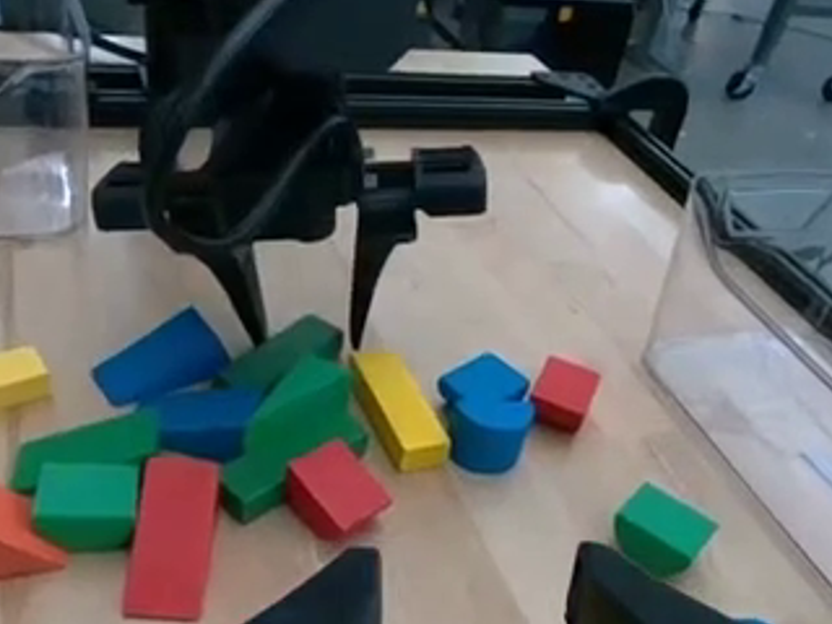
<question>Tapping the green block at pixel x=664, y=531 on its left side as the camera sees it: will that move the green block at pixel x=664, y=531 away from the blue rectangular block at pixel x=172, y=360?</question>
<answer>yes</answer>
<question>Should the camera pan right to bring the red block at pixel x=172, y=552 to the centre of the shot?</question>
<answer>no</answer>
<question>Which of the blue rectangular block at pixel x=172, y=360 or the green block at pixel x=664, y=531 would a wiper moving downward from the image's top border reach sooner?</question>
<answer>the blue rectangular block</answer>
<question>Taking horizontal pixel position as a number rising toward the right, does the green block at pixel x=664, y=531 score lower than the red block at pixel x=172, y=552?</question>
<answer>no</answer>
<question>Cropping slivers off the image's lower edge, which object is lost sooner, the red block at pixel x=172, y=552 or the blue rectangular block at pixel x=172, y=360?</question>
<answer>the red block</answer>
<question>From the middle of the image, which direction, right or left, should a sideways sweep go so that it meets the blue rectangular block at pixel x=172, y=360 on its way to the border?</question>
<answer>left</answer>
